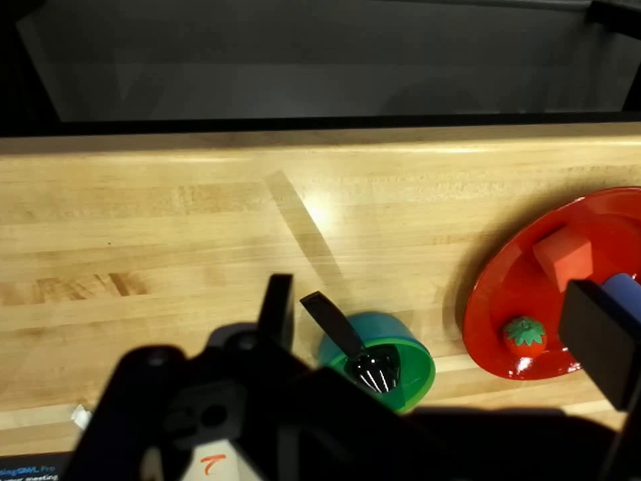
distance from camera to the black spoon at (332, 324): 38.4 cm.
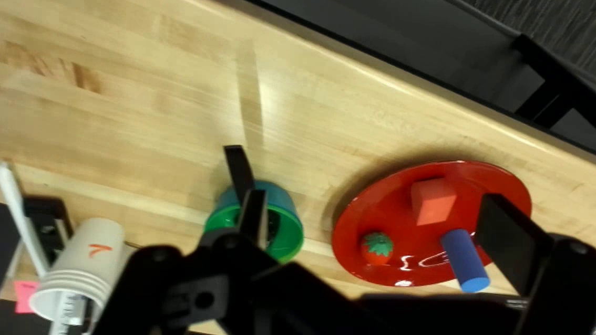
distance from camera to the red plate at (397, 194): 48.2 cm.
